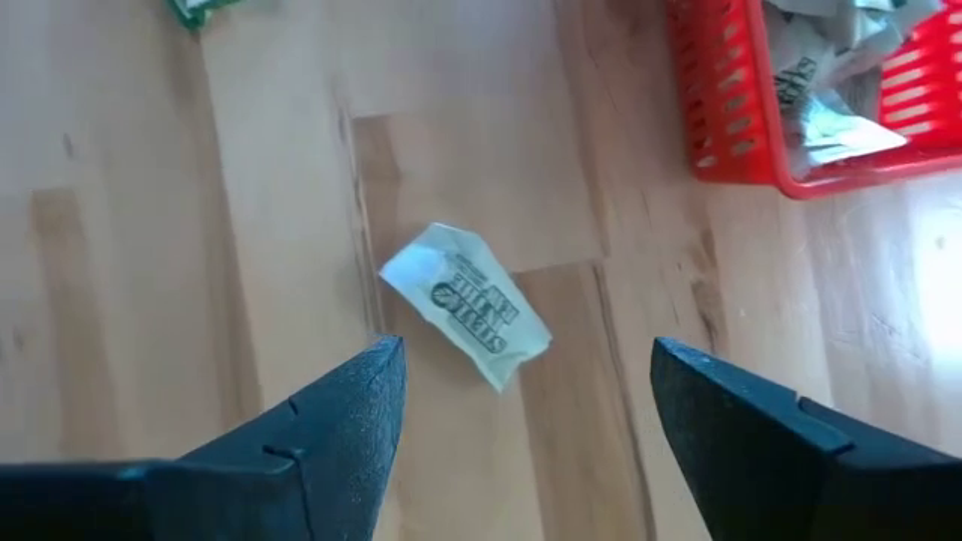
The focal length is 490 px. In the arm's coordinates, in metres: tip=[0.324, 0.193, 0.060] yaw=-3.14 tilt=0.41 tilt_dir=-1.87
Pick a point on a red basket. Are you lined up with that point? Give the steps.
Red basket: at (719, 42)
Going straight down, the gripper lands at: (494, 332)
Gap right in the image ~ 0.070 m
Gap up in the image ~ 0.096 m
Image right, in the arm's axes = (cos(yaw), sin(yaw)) = (cos(-3.14), sin(-3.14)) = (-1.000, -0.002)
Image up, in the arm's axes = (-sin(yaw), cos(yaw)) = (0.002, -1.000)
Move = gap right * image right + gap up * image up = 0.070 * (-1.000, -0.002) + 0.096 * (0.002, -1.000) = (-0.070, -0.096) m
New position = tip + move = (0.324, 0.193) + (-0.070, -0.096) = (0.254, 0.097) m
Distance to move = sqrt((-0.070)**2 + (-0.096)**2) = 0.119 m
Lined up (within 0.02 m)? 0.119 >= 0.02, so no
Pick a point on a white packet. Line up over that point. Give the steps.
White packet: at (445, 275)
Going straight down, the gripper lands at: (494, 332)
Gap right in the image ~ -0.017 m
Gap up in the image ~ 0.020 m
Image right, in the arm's axes = (cos(yaw), sin(yaw)) = (cos(-3.14), sin(-3.14)) = (-1.000, -0.002)
Image up, in the arm's axes = (-sin(yaw), cos(yaw)) = (0.002, -1.000)
Move = gap right * image right + gap up * image up = -0.017 * (-1.000, -0.002) + 0.020 * (0.002, -1.000) = (0.017, -0.020) m
New position = tip + move = (0.324, 0.193) + (0.017, -0.020) = (0.341, 0.173) m
Distance to move = sqrt(0.017**2 + (-0.020)**2) = 0.026 m
Lined up already (within 0.02 m)? 0.026 >= 0.02, so no
